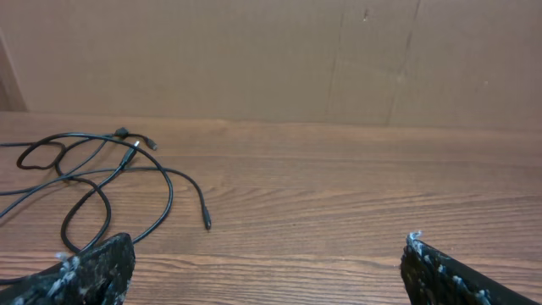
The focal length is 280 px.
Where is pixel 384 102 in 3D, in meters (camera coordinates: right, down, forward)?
(0.249, -0.115, 0.610)

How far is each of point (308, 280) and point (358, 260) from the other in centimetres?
6.4

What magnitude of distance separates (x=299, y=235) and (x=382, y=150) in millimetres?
286

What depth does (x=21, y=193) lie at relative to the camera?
1.207ft

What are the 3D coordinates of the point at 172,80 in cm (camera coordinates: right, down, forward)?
(-20.8, -15.4, 57.3)

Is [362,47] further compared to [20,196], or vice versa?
[362,47]

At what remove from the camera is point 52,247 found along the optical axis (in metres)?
0.29

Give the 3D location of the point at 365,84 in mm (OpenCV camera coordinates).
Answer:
(201, -149, 589)

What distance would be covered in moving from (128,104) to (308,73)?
15.58 inches

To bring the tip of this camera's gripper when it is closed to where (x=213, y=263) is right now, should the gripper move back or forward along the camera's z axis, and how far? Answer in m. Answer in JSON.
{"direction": "forward", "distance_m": 0.192}

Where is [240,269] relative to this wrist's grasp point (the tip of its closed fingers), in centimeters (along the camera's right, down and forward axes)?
(-3.2, 8.6, 18.8)

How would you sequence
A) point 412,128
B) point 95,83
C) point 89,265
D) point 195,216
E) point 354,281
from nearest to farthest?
point 89,265
point 354,281
point 195,216
point 95,83
point 412,128

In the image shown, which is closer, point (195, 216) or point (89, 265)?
point (89, 265)

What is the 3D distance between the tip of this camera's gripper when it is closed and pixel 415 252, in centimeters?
4.7

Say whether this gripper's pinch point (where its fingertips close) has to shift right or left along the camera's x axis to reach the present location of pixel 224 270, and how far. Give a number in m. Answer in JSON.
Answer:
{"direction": "left", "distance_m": 0.047}

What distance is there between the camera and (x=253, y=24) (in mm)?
523

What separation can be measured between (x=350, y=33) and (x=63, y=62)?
0.58 metres

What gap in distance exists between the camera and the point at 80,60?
549mm

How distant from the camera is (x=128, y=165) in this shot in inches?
17.26

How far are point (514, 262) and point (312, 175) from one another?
10.31 inches

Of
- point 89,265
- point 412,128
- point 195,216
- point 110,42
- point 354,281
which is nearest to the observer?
point 89,265

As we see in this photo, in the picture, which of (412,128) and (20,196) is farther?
(412,128)

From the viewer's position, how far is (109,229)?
322mm

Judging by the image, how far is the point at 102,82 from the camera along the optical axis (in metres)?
0.57

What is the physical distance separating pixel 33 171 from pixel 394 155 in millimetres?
598

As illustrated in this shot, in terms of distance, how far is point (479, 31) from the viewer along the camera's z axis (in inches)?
21.25

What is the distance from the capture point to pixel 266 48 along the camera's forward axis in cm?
54.7
